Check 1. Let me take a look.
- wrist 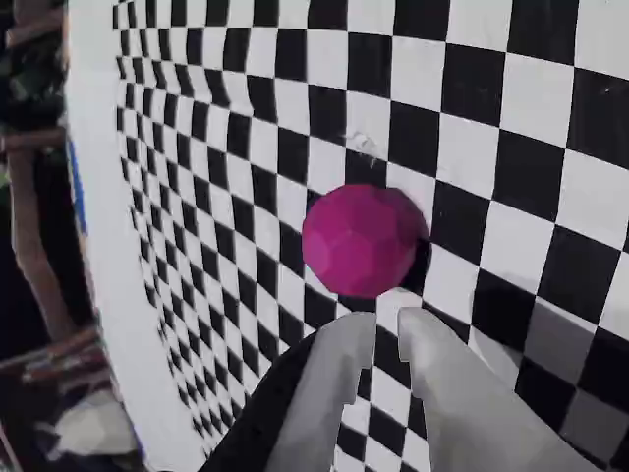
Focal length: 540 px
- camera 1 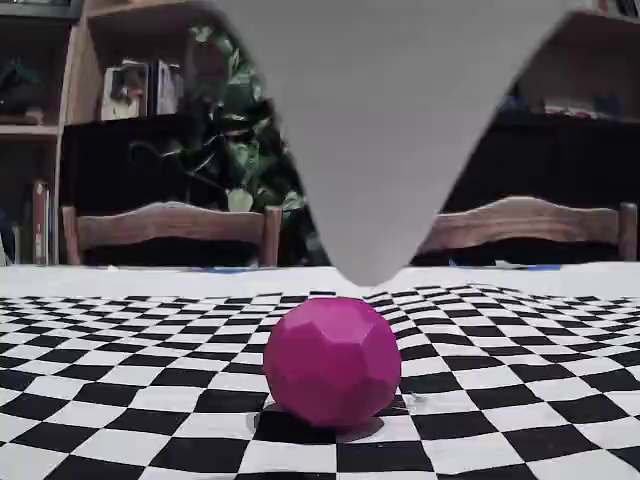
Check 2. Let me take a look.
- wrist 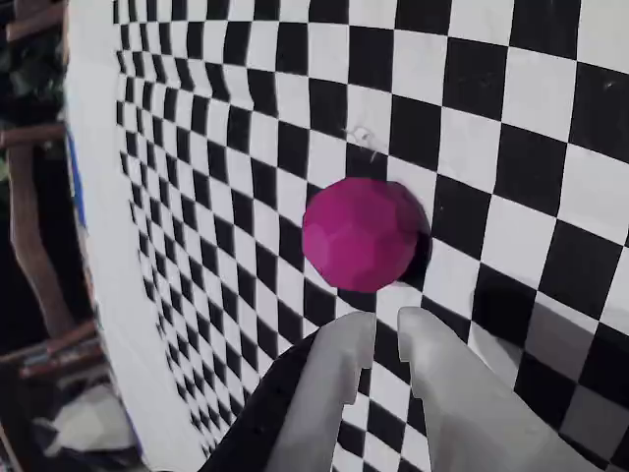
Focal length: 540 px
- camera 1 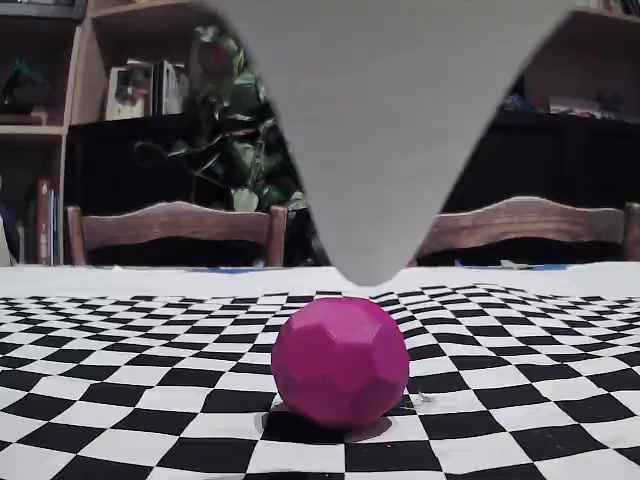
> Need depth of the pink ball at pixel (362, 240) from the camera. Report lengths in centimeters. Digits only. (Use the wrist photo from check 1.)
14.5
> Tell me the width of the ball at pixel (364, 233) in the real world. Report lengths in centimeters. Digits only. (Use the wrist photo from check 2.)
3.9
